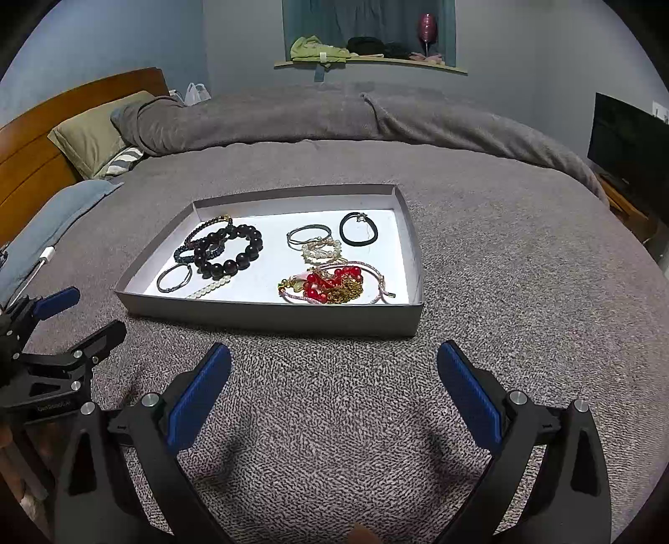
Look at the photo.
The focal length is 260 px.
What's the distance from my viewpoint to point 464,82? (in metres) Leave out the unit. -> 1.495
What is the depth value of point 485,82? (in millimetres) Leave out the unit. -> 1428
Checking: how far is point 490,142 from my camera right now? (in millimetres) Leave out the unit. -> 526
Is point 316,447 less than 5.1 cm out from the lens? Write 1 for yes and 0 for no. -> 0
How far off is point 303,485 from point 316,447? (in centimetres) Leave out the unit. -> 2.5
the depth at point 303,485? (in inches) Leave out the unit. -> 4.1
